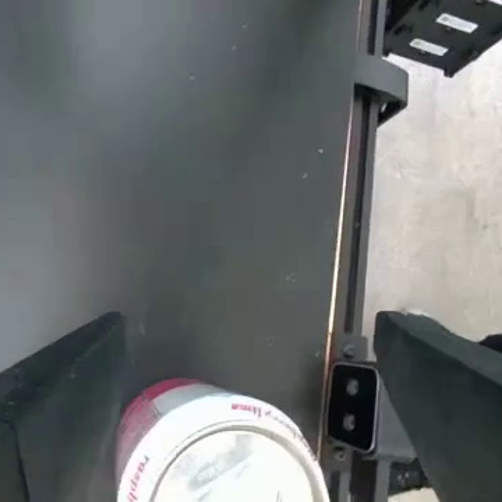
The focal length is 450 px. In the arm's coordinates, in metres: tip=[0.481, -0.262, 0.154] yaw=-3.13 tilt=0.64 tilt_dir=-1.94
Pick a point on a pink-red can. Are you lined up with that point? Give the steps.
Pink-red can: pixel (216, 446)
Spot straight below the gripper: (163, 352)
Error right in the picture ≈ -0.002 m
Error up in the picture ≈ -0.029 m
Picture right, in the arm's axes = (cos(yaw), sin(yaw)) = (cos(-3.13), sin(-3.13)) = (-1.000, -0.012)
Picture up, in the arm's axes = (-sin(yaw), cos(yaw)) = (0.012, -1.000)
Move = error right × picture right + error up × picture up = -0.002 × (-1.000, -0.012) + (-0.029) × (0.012, -1.000) = (0.002, 0.029) m
Target = tip + move = (0.481, -0.262) + (0.002, 0.029) = (0.483, -0.233) m
Length of the move = √(0.002² + 0.029²) = 0.029 m
Lined up (within 0.02 m)? 0.029 ≥ 0.02, so no
